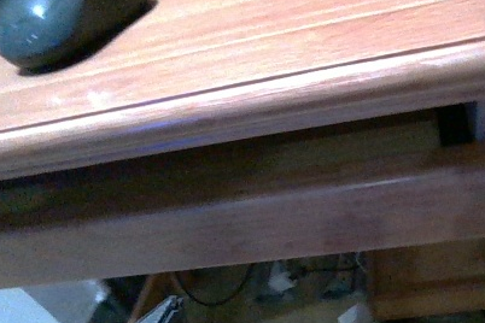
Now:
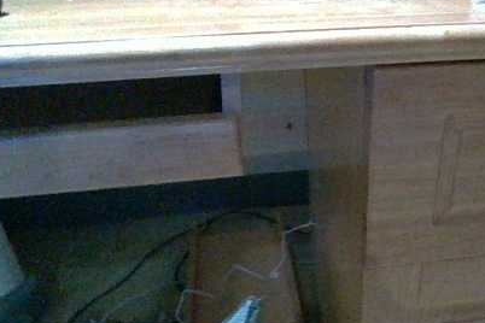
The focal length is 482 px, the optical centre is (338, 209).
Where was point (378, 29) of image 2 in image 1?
out of view
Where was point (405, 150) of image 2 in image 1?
out of view
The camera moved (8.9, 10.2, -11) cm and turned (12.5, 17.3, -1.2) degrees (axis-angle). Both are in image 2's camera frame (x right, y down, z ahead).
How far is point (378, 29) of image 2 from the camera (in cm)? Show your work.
Same point in image 1: out of view, so can't triangulate
Estimated depth ~ 34.8 cm
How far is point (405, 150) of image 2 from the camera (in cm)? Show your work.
Same point in image 1: out of view, so can't triangulate
Estimated depth ~ 40.2 cm
